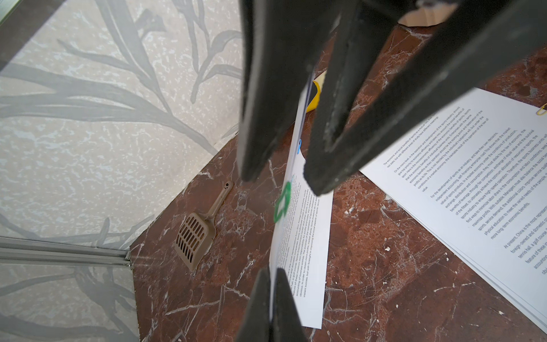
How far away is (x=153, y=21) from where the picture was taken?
1.112 feet

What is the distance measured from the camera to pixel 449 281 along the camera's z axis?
23.5cm

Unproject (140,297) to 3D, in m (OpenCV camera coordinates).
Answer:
(-0.309, 0.279, 0.447)

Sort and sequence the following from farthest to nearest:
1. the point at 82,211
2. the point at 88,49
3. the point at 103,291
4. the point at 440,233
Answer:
the point at 103,291
the point at 82,211
the point at 88,49
the point at 440,233

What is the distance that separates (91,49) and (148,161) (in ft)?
0.736

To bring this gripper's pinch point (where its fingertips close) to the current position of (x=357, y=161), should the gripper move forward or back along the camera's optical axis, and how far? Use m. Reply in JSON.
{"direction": "back", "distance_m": 0.039}

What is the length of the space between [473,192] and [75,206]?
2.404ft

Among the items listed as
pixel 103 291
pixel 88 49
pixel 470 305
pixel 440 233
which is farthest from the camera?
pixel 103 291

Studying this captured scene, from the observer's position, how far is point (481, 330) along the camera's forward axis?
0.689 feet

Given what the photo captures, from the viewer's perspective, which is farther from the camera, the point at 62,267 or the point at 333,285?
the point at 62,267

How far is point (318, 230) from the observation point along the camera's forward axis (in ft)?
1.078

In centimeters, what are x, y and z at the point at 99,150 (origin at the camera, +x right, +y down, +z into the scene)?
(-36.1, -3.7, 39.8)

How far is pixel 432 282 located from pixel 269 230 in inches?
9.71

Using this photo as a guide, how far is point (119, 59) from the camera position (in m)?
0.340

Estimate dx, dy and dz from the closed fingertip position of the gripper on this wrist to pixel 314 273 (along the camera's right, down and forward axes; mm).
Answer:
(66, 104, 209)

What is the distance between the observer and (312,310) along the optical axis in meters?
0.286

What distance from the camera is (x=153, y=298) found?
42.9 cm

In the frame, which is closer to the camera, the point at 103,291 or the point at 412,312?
the point at 412,312

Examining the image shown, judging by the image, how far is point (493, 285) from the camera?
0.218 metres

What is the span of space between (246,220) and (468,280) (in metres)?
0.339

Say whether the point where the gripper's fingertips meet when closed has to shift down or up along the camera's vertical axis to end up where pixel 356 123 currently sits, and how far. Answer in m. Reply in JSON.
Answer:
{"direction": "up", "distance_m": 0.064}

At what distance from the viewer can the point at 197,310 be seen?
0.370 metres

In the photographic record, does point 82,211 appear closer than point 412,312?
No

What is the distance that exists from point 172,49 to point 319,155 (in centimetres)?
43.0

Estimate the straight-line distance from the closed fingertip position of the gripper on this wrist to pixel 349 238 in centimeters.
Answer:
24.6

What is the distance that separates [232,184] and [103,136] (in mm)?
276

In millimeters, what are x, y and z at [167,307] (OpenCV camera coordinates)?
(-221, 272, 403)
